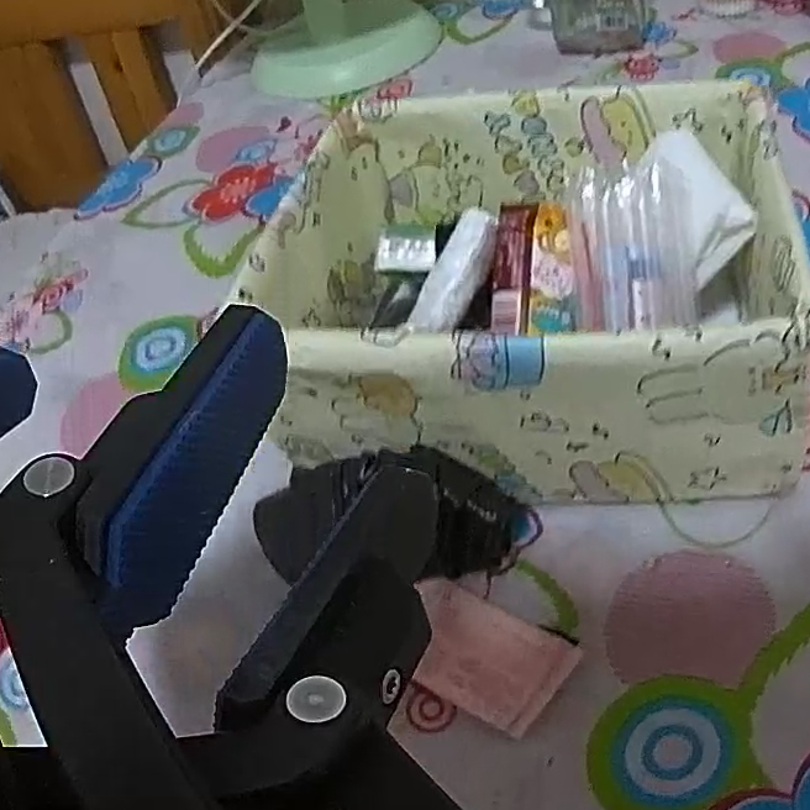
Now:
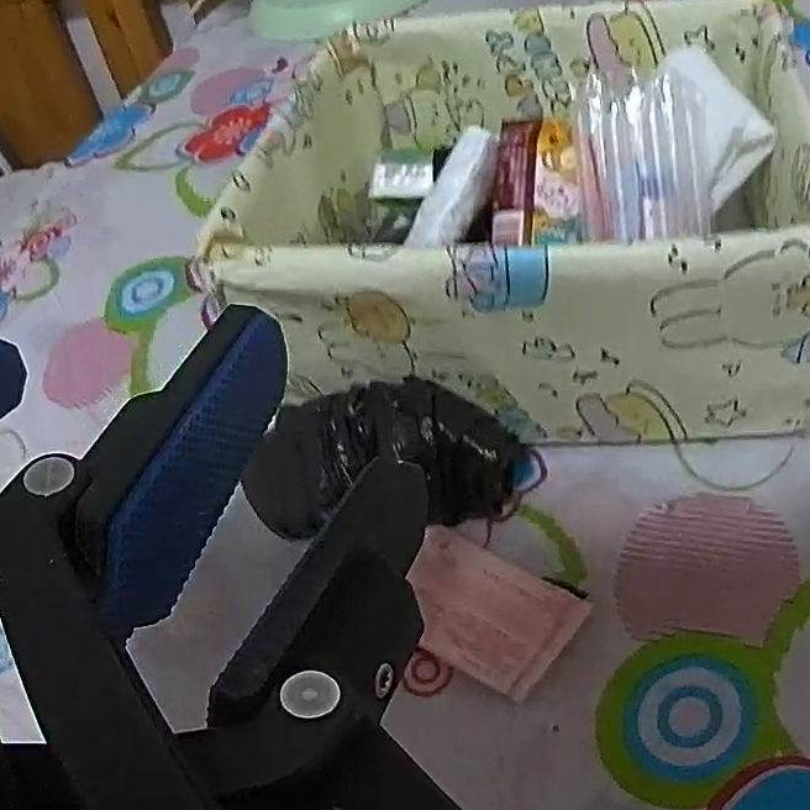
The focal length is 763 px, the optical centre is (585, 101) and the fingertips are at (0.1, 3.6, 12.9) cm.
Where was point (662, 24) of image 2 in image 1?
[652, 107]
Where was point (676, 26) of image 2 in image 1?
[665, 109]
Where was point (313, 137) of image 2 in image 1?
[321, 215]
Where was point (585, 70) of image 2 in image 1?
[579, 151]
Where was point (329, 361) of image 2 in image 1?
[341, 429]
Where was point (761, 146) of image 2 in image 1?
[743, 230]
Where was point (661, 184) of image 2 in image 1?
[649, 266]
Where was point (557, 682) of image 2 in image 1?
[552, 720]
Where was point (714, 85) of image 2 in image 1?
[700, 172]
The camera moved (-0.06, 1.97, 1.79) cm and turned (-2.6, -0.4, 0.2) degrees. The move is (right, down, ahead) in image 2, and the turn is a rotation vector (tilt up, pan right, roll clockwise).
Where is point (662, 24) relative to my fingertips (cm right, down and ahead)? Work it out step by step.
In image 1: (652, 107)
Lens distortion: small
With the camera's turn undone = (652, 107) rotated by (2.6, 0.4, -0.2) degrees = (657, 72)
Disparity in y = 72 - 24 = 48 px
Pixels from centre = 72 - 101 = -29 px
Depth = (focal length × move down - pixels from centre × move ahead) / disparity = (763 × 1.97 - (-29) × 1.79) / 48 = (1503.11 - (-51.91)) / 48 = 1555.02 / 48 = 32.4 cm
Right of the camera = (x - centre x) × depth / focal length = (662 - 585) × 32.4 / 763 = 3.3 cm
Down from the camera = (y - centre y) × depth / focal length = (24 - 101) × 32.4 / 763 = -3.3 cm
Offset = (right, down, depth) - fingertips = (3.3, -3.3, 32.4) - (0.1, 3.6, 12.9) = (3.2, -6.9, 19.5) cm
Between the fingers? no
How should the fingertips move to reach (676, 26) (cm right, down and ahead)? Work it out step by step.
In image 1: (665, 109)
Lens distortion: small
With the camera's turn undone = (665, 109) rotated by (2.6, 0.4, -0.2) degrees = (670, 74)
Disparity in y = 74 - 26 = 48 px
Pixels from centre = 74 - 101 = -27 px
Depth = (focal length × move down - pixels from centre × move ahead) / disparity = (763 × 1.97 - (-27) × 1.79) / 48 = (1503.11 - (-48.33)) / 48 = 1551.44 / 48 = 32.3 cm
Right of the camera = (x - centre x) × depth / focal length = (676 - 585) × 32.3 / 763 = 3.9 cm
Down from the camera = (y - centre y) × depth / focal length = (26 - 101) × 32.3 / 763 = -3.2 cm
Offset = (right, down, depth) - fingertips = (3.9, -3.2, 32.3) - (0.1, 3.6, 12.9) = (3.8, -6.8, 19.4) cm
Between the fingers? no
